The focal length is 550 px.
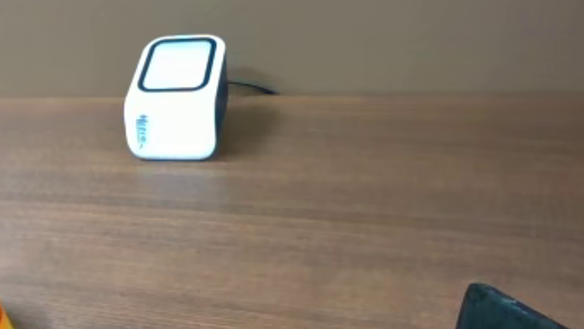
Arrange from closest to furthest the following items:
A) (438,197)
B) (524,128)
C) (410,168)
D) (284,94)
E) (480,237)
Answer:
1. (480,237)
2. (438,197)
3. (410,168)
4. (524,128)
5. (284,94)

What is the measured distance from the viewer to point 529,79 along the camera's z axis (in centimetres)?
61.0

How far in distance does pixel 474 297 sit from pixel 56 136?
554mm

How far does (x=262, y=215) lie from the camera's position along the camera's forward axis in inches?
17.24

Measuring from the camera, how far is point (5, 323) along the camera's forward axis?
25.4cm

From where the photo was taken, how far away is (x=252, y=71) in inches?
24.91

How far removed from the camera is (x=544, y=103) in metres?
0.59

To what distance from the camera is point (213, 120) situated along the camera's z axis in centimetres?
49.5

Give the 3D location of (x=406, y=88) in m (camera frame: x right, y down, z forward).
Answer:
(0.123, -0.086, 0.627)

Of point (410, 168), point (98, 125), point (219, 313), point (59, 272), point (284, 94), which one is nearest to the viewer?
point (219, 313)

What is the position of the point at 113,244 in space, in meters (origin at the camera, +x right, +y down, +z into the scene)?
(-0.137, 0.062, 0.408)

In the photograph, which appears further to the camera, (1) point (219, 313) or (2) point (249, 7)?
(2) point (249, 7)

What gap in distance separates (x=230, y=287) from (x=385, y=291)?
3.84 inches

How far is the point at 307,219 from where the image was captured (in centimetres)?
43.3

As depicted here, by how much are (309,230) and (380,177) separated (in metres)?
0.09

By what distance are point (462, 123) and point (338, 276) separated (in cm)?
25.3

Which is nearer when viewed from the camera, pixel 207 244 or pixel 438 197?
pixel 207 244

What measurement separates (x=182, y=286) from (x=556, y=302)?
22.6 centimetres

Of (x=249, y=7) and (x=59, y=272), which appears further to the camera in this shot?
(x=249, y=7)

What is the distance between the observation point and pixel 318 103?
2.014 feet

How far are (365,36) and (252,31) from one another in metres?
0.12

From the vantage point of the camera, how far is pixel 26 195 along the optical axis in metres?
0.47

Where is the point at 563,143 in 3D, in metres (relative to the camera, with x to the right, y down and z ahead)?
(0.230, -0.020, 0.519)
